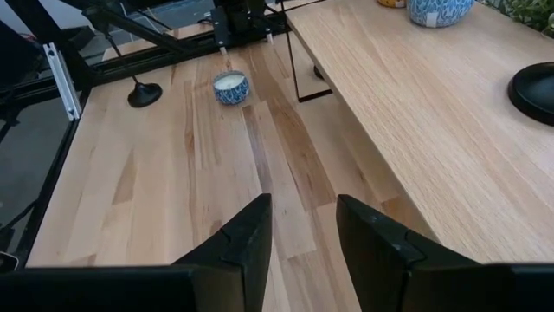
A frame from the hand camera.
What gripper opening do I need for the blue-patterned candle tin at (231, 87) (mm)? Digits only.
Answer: 58
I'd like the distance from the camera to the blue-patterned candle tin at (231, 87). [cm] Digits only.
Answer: 47.4
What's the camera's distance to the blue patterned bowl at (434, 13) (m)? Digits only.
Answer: 0.273
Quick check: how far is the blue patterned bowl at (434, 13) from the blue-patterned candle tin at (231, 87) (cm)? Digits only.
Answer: 31.0
